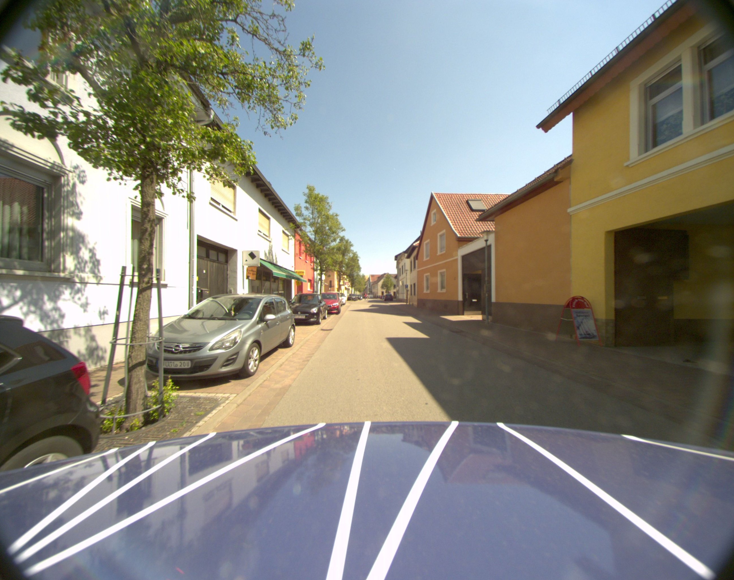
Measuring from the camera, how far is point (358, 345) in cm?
814

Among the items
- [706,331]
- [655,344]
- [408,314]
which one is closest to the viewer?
[655,344]

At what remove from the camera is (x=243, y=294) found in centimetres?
1175

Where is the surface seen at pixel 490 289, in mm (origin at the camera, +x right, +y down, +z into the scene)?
(6475, -5, 13528)

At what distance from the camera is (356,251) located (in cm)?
3210

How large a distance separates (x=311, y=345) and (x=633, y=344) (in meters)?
9.33

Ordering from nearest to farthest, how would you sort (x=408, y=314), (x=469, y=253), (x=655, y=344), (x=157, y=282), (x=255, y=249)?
1. (x=157, y=282)
2. (x=655, y=344)
3. (x=255, y=249)
4. (x=469, y=253)
5. (x=408, y=314)

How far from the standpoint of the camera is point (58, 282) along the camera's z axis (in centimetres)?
442

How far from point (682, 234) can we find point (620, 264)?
2288 millimetres

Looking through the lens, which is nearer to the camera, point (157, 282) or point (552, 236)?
point (157, 282)

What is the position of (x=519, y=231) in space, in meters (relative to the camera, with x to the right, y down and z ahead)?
(6.39, -2.45, 10.83)

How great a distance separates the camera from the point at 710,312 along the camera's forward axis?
25.7 feet

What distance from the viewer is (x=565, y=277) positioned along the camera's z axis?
8523mm

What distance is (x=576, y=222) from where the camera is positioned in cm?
811

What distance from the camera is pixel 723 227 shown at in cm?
786

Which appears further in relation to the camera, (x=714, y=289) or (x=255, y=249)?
(x=255, y=249)

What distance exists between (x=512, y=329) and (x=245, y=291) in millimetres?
11842

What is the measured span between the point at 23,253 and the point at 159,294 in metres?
2.51

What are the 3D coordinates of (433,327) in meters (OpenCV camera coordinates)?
(3.13, 1.78, 12.15)

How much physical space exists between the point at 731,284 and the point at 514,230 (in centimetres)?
626

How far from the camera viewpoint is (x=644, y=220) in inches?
246

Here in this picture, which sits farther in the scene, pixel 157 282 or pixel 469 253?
pixel 469 253

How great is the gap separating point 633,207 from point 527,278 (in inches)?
168
